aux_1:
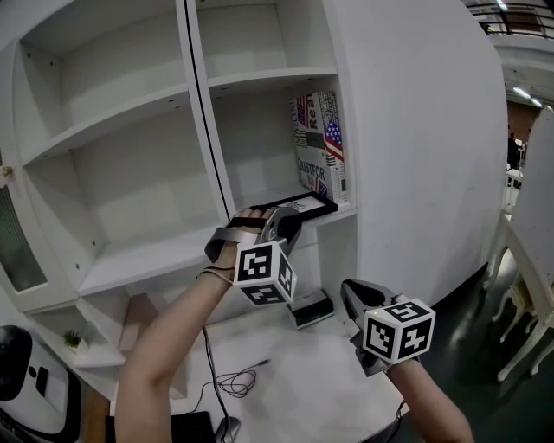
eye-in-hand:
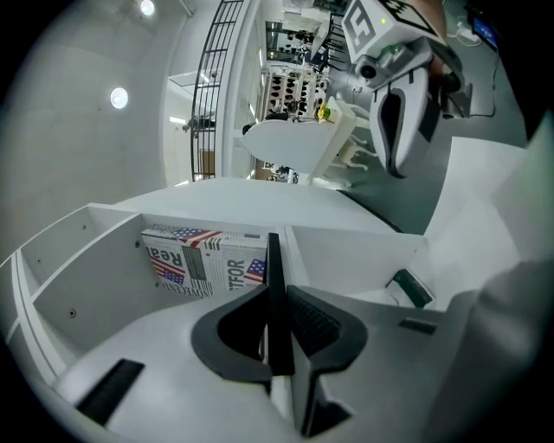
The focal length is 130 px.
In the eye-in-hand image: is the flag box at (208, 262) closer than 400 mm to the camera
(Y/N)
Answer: Y
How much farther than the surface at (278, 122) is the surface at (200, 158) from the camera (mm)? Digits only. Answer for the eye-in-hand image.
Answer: 2583
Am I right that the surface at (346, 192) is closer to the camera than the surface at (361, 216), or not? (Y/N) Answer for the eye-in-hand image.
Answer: N
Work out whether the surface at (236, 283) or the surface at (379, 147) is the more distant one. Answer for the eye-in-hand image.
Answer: surface at (236, 283)
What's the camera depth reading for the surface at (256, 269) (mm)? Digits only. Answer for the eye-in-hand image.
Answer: 222
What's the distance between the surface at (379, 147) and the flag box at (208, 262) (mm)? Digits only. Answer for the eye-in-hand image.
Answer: 298
